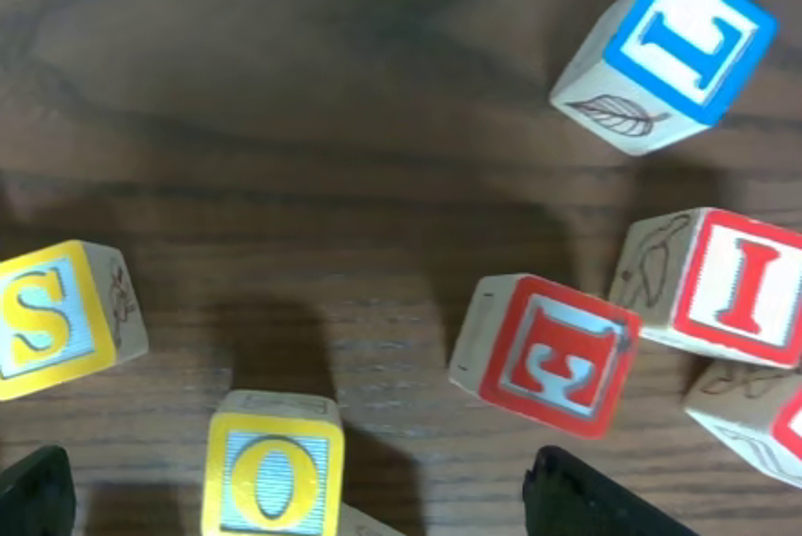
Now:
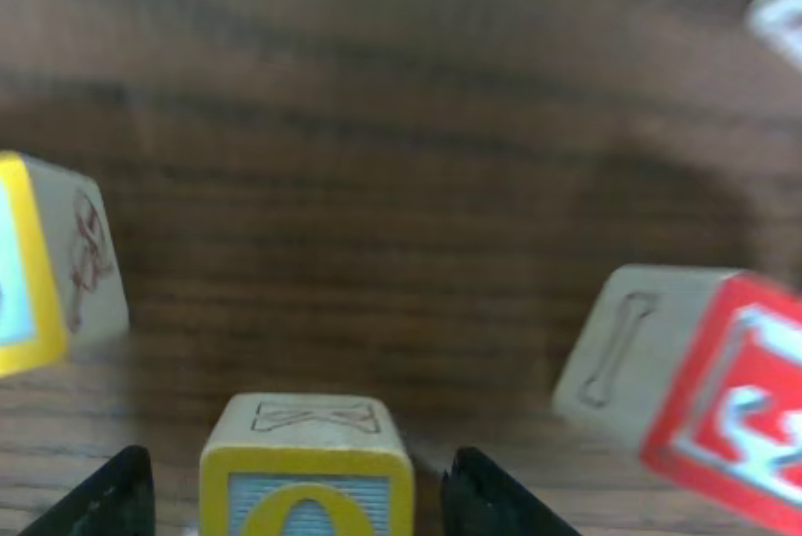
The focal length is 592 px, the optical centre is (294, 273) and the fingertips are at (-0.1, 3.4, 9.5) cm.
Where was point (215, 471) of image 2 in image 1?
[219, 429]
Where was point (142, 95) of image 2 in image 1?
[147, 189]
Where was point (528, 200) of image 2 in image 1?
[419, 237]
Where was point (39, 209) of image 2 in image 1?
[91, 272]
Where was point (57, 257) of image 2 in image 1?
[104, 300]
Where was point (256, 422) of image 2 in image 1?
[246, 403]
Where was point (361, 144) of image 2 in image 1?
[301, 209]
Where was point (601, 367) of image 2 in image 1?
[468, 345]
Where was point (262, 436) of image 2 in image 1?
[249, 411]
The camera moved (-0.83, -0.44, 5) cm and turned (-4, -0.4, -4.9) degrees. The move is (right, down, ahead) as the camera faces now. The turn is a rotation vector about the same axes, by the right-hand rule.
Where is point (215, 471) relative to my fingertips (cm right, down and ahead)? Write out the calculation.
Same point in image 1: (219, 429)
Lens distortion: small
Corrected for the turn = (219, 429) rotated by (4, 0.4, 4.9) degrees = (213, 379)
Shift in y = 379 − 471 = -92 px
Pixels from centre = 379 − 273 = 106 px
Depth = (focal length × move down − pixels from centre × move ahead) / shift = (592 × (-0.44) − 106 × 5) / (-92) = (-260.48 − 530) / (-92) = -790.48 / (-92) = 8.6 cm
Right of the camera = (x − centre x) × depth / focal length = (215 − 294) × 8.6 / 592 = -1.1 cm
Down from the camera = (y − centre y) × depth / focal length = (471 − 273) × 8.6 / 592 = 2.9 cm
From the fingertips = (right, down, depth) − fingertips = (-1.1, 2.9, 8.6) − (-0.1, 3.4, 9.5) = (-1.0, -0.5, -0.9) cm
Between the fingers? yes
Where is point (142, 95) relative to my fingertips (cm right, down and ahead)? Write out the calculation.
Same point in image 1: (147, 189)
Lens distortion: small
Corrected for the turn = (147, 189) rotated by (4, 0.4, 4.9) degrees = (159, 134)
Shift in y = 134 − 95 = 39 px
Pixels from centre = 134 − 273 = -139 px
Depth = (focal length × move down − pixels from centre × move ahead) / shift = (592 × (-0.44) − (-139) × 5) / 39 = (-260.48 − (-695)) / 39 = 434.52 / 39 = 11.1 cm
Right of the camera = (x − centre x) × depth / focal length = (142 − 294) × 11.1 / 592 = -2.9 cm
Down from the camera = (y − centre y) × depth / focal length = (95 − 273) × 11.1 / 592 = -3.3 cm
From the fingertips = (right, down, depth) − fingertips = (-2.9, -3.3, 11.1) − (-0.1, 3.4, 9.5) = (-2.8, -6.7, 1.6) cm
Between the fingers? no
